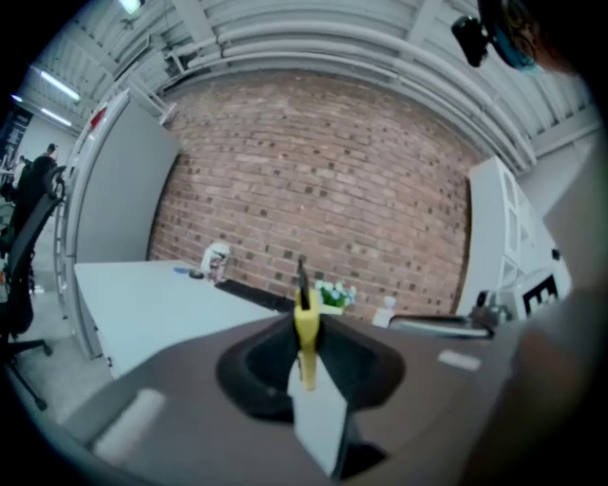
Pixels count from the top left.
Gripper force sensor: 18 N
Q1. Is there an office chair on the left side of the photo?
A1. Yes, a black one.

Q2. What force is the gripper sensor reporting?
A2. The gripper force sensor reads 18 N.

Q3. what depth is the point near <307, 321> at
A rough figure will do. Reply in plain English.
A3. It's roughly 9 centimetres from the lens.

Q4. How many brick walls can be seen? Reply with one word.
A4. One

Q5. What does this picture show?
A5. A fisheye view of a workspace with a yellow object at the gripper, a white table, and a brick wall behind.

